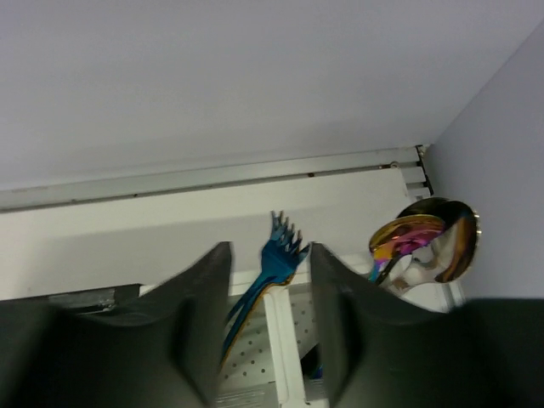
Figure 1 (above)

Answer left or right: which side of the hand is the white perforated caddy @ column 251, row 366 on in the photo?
Left.
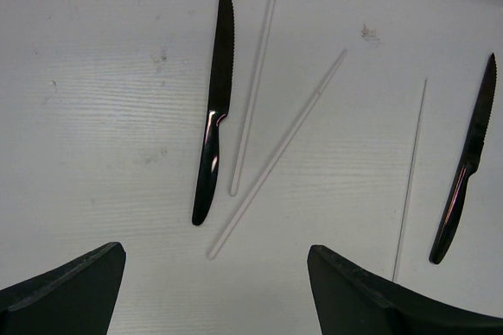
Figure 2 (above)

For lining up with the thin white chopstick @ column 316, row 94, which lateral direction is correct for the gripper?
Right.
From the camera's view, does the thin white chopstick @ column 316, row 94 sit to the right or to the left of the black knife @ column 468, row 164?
Left.
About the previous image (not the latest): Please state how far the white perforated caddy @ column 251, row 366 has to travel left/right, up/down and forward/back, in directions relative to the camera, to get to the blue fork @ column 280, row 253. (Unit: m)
Right 0.024 m, up 0.124 m, back 0.112 m.
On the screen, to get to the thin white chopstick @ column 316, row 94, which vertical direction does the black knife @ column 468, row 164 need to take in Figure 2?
Up.
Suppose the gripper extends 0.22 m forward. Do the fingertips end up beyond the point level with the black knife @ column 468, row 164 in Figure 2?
Yes.
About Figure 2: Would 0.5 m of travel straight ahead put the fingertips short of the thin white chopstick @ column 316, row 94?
No.
